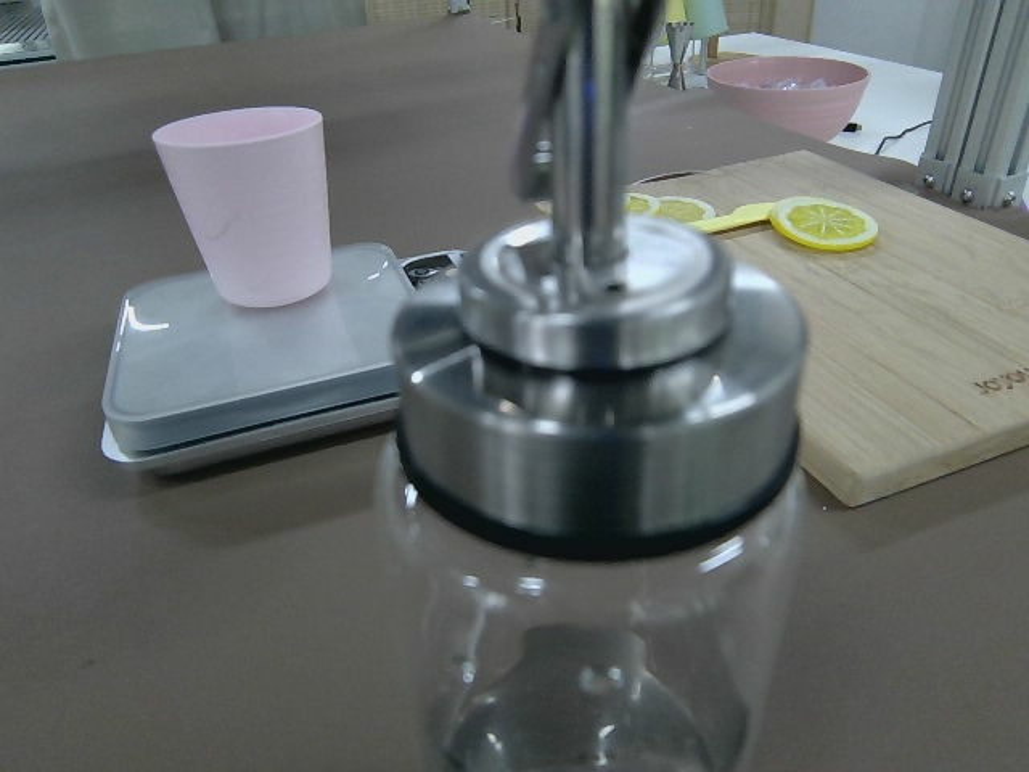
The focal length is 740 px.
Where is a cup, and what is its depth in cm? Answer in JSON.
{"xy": [245, 169], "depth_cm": 32.2}
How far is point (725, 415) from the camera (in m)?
0.133
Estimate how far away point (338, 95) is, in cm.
92.8
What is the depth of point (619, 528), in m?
0.128
